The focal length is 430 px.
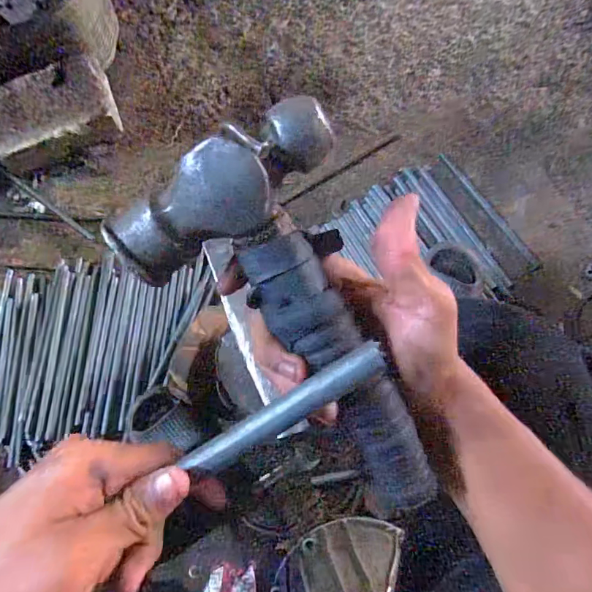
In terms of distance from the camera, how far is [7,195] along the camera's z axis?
3.325 feet

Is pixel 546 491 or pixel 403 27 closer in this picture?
pixel 546 491

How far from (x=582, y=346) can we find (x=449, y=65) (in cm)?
77.9

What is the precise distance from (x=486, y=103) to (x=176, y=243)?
1141mm

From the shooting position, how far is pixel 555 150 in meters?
1.03

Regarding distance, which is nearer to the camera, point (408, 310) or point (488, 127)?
point (408, 310)

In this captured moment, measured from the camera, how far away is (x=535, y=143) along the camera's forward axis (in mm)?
1038

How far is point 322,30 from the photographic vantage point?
46.66 inches

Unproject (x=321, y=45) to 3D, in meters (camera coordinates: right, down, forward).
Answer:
(0.070, -0.671, 1.161)

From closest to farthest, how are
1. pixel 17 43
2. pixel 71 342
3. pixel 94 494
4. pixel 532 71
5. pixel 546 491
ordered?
1. pixel 94 494
2. pixel 546 491
3. pixel 71 342
4. pixel 17 43
5. pixel 532 71

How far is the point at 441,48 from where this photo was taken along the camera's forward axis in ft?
3.82

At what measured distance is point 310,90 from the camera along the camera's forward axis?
1.10 meters

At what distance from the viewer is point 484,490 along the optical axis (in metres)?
0.25

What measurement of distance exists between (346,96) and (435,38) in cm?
32.1

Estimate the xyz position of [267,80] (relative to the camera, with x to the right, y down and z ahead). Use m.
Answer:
(-0.073, -0.557, 1.118)

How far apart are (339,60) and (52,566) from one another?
123.8 cm

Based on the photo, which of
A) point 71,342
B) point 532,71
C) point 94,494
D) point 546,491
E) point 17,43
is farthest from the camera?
point 532,71

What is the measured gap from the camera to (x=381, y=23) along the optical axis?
47.03 inches

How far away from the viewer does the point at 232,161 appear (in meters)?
0.19

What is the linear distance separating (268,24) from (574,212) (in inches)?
35.78

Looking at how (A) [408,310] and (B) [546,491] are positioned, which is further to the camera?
(B) [546,491]

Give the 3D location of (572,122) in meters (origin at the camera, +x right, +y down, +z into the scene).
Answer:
(0.673, -0.422, 1.054)

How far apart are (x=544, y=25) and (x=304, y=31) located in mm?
659
